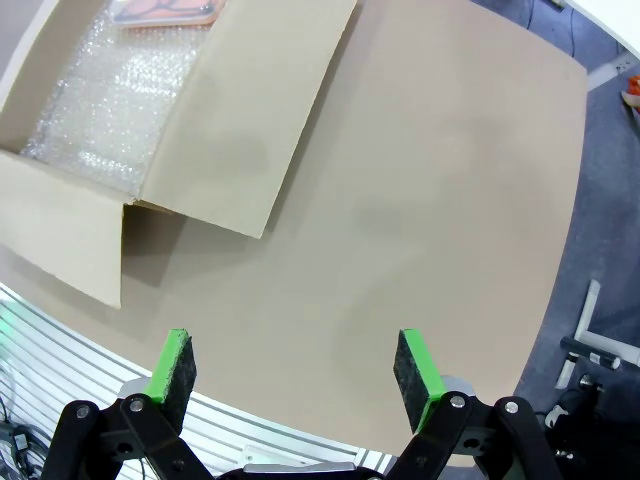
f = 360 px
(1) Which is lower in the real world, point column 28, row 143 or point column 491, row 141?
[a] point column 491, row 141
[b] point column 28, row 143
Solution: [a]
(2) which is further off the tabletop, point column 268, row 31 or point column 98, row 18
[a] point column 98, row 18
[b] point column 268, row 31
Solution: [b]
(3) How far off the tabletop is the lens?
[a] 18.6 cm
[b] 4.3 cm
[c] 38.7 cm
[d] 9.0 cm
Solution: [c]
